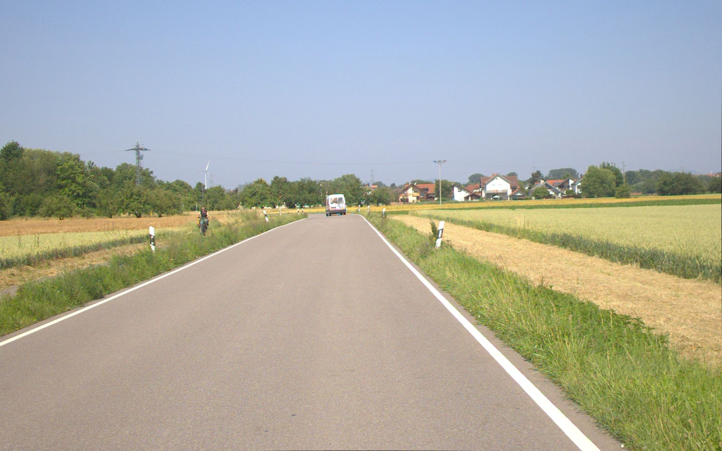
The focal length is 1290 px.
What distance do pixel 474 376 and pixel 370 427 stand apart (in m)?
2.67

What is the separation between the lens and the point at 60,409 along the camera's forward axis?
32.2 ft

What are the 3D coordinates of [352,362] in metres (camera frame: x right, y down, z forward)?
(-0.06, 1.33, 12.15)

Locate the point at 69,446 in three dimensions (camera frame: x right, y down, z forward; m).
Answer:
(-1.86, 1.44, 8.30)

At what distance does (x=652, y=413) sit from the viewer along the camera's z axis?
8259 mm

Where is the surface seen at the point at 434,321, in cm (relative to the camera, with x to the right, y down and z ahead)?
(97, 127, 1631)

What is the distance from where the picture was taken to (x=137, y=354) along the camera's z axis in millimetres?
13402

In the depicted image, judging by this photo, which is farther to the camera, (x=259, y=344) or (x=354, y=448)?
(x=259, y=344)

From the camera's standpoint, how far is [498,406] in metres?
9.62

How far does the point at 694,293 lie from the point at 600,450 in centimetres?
1816

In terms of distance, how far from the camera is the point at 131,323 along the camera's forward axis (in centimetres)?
1704

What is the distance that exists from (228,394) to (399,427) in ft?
6.58

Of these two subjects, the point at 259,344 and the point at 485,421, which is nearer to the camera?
the point at 485,421

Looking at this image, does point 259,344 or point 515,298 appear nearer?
point 259,344

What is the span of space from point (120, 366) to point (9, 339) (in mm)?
3808

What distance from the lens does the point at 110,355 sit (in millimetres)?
13287

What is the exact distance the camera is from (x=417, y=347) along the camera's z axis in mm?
13534

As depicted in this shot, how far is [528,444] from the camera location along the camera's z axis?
26.8 ft

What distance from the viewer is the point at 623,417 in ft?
27.9

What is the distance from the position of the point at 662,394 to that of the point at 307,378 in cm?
363

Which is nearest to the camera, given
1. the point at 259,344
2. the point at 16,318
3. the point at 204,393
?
the point at 204,393

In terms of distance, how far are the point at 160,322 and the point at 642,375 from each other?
8.70 metres

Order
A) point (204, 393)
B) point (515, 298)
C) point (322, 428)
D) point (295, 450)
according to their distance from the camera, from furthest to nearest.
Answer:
point (515, 298), point (204, 393), point (322, 428), point (295, 450)
